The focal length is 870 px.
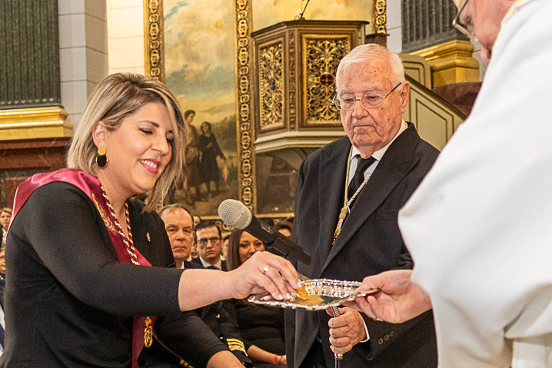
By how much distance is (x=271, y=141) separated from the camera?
8913 millimetres

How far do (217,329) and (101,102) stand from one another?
302 cm

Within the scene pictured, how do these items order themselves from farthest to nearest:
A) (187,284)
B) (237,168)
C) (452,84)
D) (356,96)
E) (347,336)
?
(237,168), (452,84), (356,96), (347,336), (187,284)

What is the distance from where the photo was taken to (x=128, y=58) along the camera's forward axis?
12.8 m

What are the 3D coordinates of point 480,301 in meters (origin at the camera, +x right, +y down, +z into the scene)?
(0.25, 0.14, 1.05)

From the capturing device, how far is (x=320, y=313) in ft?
8.44

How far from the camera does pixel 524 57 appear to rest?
3.54ft

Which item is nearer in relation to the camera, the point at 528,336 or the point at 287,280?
the point at 528,336

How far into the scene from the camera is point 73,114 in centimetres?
1084

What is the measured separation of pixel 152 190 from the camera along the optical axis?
236 centimetres

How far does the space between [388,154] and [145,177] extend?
2.74 feet

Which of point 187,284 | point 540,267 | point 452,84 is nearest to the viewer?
point 540,267

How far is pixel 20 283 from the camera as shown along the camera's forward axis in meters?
1.96

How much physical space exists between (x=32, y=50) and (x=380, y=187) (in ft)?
29.5

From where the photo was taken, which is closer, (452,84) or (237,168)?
(452,84)

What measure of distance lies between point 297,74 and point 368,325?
250 inches

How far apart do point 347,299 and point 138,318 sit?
0.50 m

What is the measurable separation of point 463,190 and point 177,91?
38.2 ft

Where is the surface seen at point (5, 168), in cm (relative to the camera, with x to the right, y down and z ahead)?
(-318, -17, 1059)

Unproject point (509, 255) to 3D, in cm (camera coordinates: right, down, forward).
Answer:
(28, 9, 104)

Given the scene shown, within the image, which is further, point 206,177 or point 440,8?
point 206,177

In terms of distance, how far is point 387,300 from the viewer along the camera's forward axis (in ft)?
6.71

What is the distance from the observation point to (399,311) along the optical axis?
6.79 feet
